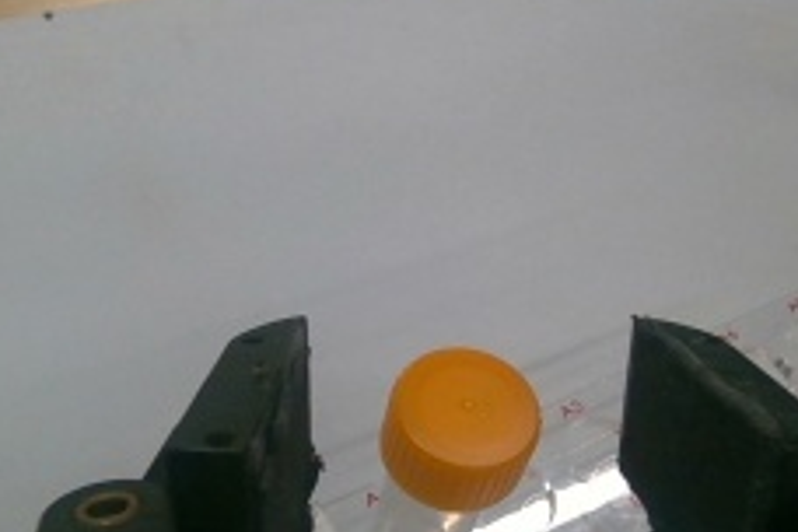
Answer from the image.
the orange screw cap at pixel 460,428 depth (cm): 10.1
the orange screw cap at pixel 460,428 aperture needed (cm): 2.1
